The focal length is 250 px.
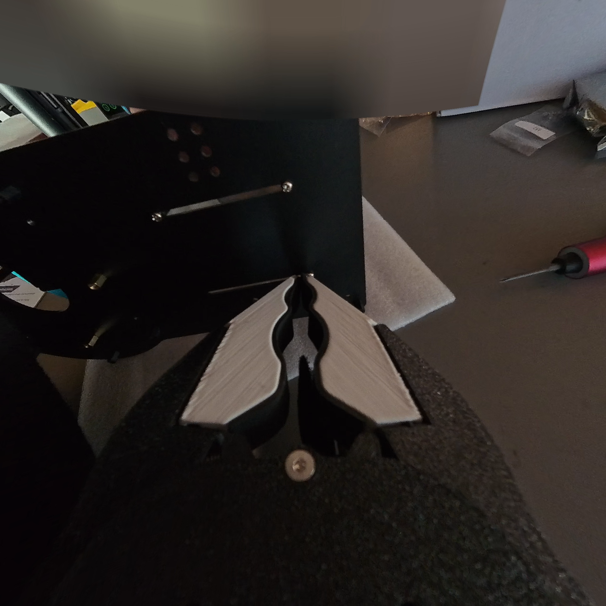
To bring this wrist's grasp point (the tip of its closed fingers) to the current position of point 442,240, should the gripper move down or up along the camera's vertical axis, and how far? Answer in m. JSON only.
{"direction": "up", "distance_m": 0.031}

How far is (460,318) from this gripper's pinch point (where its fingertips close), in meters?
0.103

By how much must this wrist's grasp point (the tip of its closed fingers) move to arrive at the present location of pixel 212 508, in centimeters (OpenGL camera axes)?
(-1.5, -5.2, 10.7)

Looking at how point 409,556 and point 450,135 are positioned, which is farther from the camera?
point 450,135

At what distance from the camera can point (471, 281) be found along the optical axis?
6.66 inches

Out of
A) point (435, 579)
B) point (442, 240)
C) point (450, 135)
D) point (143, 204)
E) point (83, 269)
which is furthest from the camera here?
point (450, 135)

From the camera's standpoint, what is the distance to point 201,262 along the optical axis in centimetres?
14.5

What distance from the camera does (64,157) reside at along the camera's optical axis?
0.107 metres

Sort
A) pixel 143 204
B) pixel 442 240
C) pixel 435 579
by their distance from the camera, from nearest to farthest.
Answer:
1. pixel 435 579
2. pixel 143 204
3. pixel 442 240

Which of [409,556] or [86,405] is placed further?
[86,405]

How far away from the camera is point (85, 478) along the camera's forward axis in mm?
168

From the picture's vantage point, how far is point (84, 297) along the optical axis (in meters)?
0.164

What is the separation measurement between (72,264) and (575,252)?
287 millimetres

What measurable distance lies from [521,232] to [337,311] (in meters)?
0.164

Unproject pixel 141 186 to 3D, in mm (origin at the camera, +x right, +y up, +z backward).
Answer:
(-73, 53, -115)

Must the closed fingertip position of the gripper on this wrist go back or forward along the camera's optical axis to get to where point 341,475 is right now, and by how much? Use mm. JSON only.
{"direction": "back", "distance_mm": 102}

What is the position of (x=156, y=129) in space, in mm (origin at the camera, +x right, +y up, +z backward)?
(-57, 67, -99)

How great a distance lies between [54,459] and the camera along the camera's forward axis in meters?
0.157

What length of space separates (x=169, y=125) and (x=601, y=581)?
243 mm

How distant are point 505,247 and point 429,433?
6.71 inches

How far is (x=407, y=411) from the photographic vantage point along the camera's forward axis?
0.066 meters

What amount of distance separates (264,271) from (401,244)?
0.113 meters

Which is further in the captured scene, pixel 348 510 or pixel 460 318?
pixel 460 318

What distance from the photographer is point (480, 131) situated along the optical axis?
0.234 meters

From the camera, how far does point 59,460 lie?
6.29 inches

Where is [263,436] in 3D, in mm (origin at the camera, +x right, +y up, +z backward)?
(-11, -39, -74)
